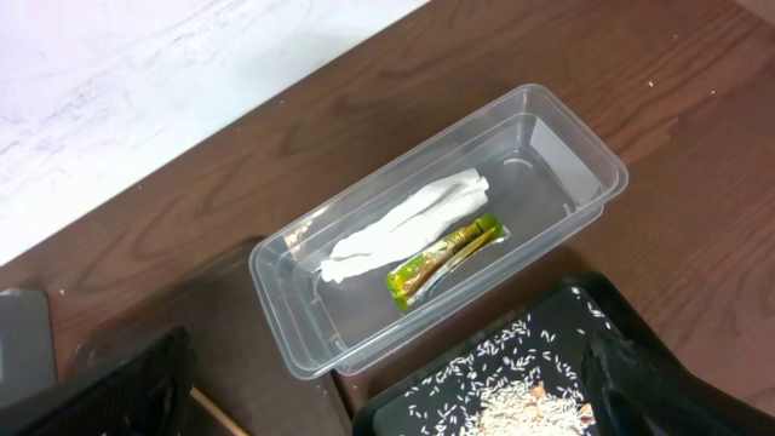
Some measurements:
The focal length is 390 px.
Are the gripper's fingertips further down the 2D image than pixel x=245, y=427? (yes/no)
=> No.
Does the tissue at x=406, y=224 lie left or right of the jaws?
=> Hmm, right.
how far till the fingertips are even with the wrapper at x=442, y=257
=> 10.9 in in the pointing direction.
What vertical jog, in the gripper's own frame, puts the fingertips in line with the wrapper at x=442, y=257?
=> Go 5.2 in down.
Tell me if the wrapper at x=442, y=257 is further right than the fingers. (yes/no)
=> Yes
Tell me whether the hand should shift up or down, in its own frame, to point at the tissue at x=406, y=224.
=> It's down.
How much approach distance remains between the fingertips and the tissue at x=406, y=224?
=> That'd be 12.0 in.
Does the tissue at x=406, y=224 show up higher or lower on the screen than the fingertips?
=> The tissue at x=406, y=224 is higher in the image.
